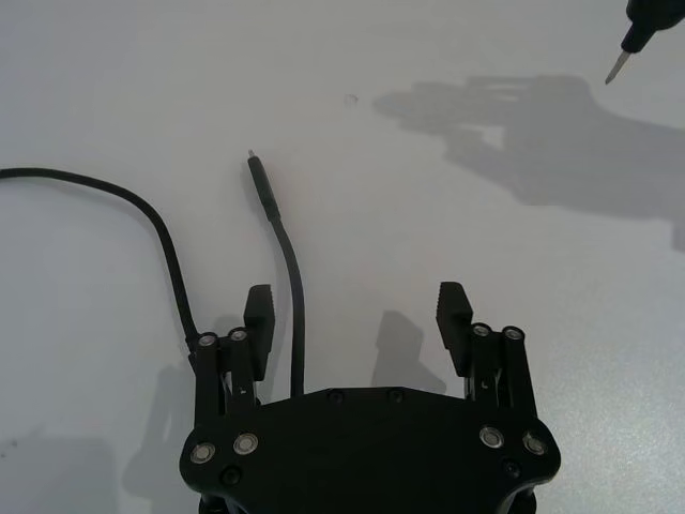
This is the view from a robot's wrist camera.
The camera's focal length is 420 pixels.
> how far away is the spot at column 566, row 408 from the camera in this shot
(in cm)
That's 17.4 centimeters.
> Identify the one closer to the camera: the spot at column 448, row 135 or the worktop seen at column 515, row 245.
the worktop seen at column 515, row 245
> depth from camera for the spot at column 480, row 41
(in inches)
Close to 11.3 inches.
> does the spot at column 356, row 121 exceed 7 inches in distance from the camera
Yes.
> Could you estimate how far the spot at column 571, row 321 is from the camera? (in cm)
The spot at column 571, row 321 sits about 19.1 centimeters away.
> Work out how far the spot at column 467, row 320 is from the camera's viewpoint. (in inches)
Approximately 6.2 inches.
